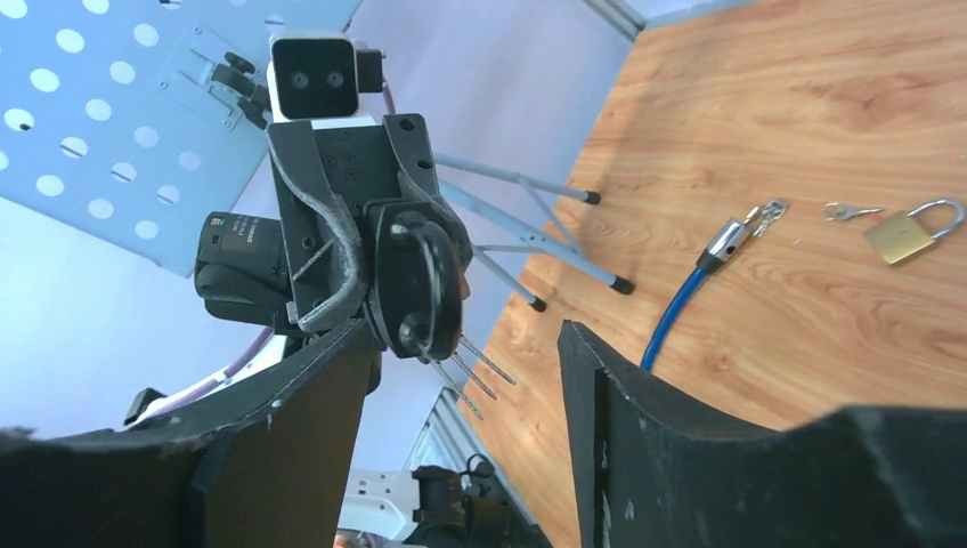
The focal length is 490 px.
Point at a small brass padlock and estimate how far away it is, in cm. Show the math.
Pixel: (898, 236)
Opposite edges: (910, 212), (929, 245)
Span in pixels = sqrt((929 - 910)^2 + (245 - 212)^2) = 38 px
Real span ≈ 2.9 cm
Distance = focal length * real span / span in pixels = 490 * 2.9 / 38 = 37.4 cm
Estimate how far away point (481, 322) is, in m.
0.883
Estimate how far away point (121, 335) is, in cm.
69.1
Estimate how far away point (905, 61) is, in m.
0.434
